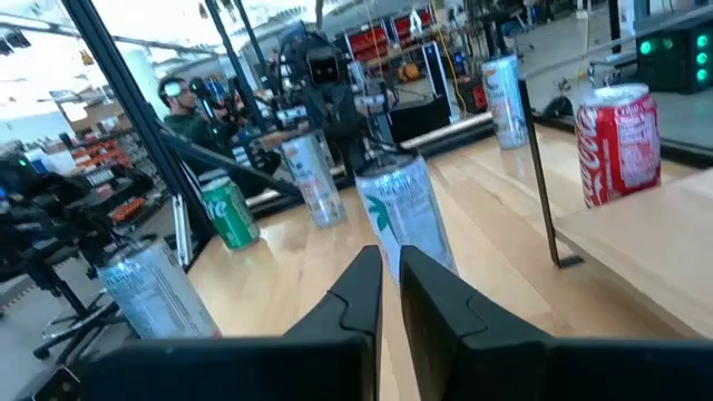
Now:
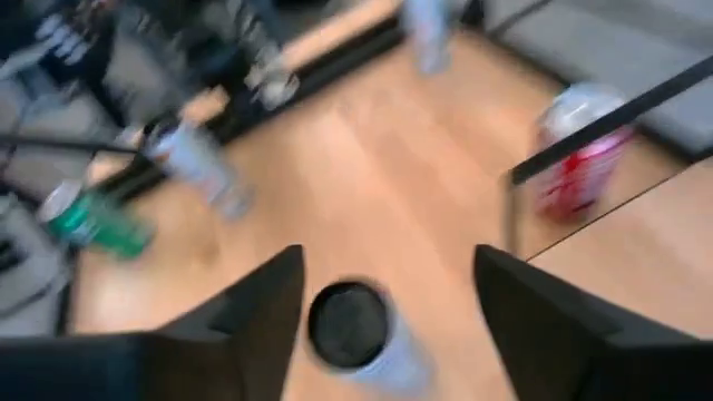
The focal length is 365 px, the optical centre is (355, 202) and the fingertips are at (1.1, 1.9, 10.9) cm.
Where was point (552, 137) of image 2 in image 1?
[586, 117]
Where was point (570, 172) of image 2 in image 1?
[605, 140]
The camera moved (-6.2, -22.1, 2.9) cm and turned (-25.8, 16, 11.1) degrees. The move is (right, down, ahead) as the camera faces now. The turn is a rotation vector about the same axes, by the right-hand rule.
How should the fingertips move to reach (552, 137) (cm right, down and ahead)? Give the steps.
In image 1: (586, 117)
Lens distortion: small
With the camera's turn undone = (586, 117) rotated by (25.8, -16, -11.1) degrees = (461, -107)
Shift in y = -107 - 137 = -244 px
Pixels from centre = -107 - 202 = -309 px
Depth = (focal length * move down - pixels from centre * move ahead) / shift = (365 * (-22.1) - (-309) * 2.9) / (-244) = (-8066.5 - (-896.1)) / (-244) = -7170.4 / (-244) = 29.4 cm
Right of the camera = (x - centre x) * depth / focal length = (552 - 355) * 29.4 / 365 = 15.9 cm
Down from the camera = (y - centre y) * depth / focal length = (137 - 202) * 29.4 / 365 = -5.2 cm
Offset = (right, down, depth) - fingertips = (15.9, -5.2, 29.4) - (1.1, 1.9, 10.9) = (14.8, -7.1, 18.5) cm
If I closed now, would that point be between the fingertips? no
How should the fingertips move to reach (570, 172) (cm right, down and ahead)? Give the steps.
In image 1: (605, 140)
Lens distortion: small
With the camera's turn undone = (605, 140) rotated by (25.8, -16, -11.1) degrees = (479, -77)
Shift in y = -77 - 172 = -249 px
Pixels from centre = -77 - 202 = -279 px
Depth = (focal length * move down - pixels from centre * move ahead) / shift = (365 * (-22.1) - (-279) * 2.9) / (-249) = (-8066.5 - (-809.1)) / (-249) = -7257.4 / (-249) = 29.1 cm
Right of the camera ~ 17.3 cm
Down from the camera ~ -2.5 cm
Offset = (right, down, depth) - fingertips = (17.3, -2.5, 29.1) - (1.1, 1.9, 10.9) = (16.2, -4.4, 18.2) cm
If I closed now, would that point be between the fingertips? no
